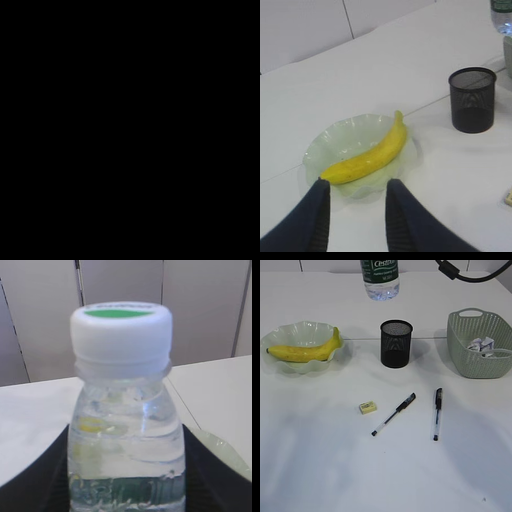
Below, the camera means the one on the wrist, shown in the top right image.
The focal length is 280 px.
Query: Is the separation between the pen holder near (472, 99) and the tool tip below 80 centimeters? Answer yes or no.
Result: Yes.
